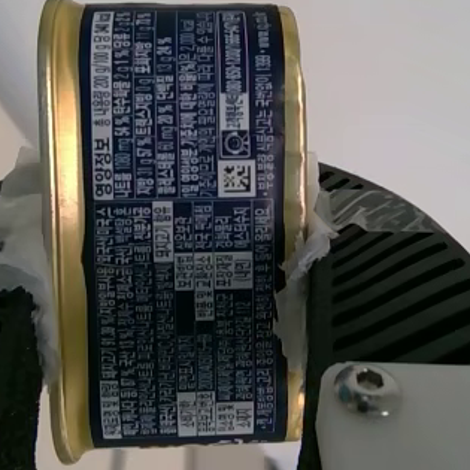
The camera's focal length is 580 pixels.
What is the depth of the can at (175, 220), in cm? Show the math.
True size ≈ 7.8 cm
Opposite edges: (169, 6), (182, 443)
Apparent size = √((182 - 169)² + (443 - 6)²) = 437 px
Distance = focal length · true size / apparent size = 580 · 7.8 / 437 = 10.4 cm
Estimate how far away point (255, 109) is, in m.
0.100
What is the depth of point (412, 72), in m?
0.585
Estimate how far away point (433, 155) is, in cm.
65.9
